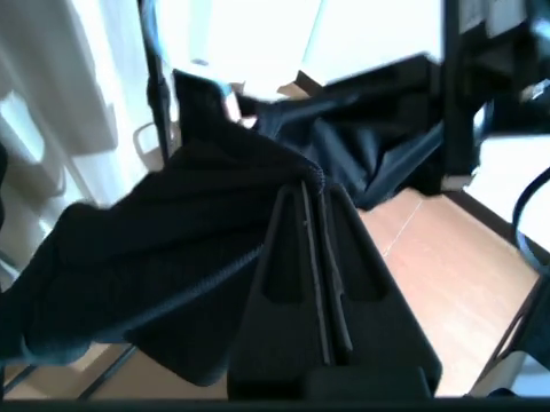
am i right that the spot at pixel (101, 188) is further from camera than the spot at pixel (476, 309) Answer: no
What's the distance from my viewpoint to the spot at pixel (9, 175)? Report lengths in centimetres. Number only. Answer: 83.3
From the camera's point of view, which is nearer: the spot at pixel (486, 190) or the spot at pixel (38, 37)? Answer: spot at pixel (38, 37)
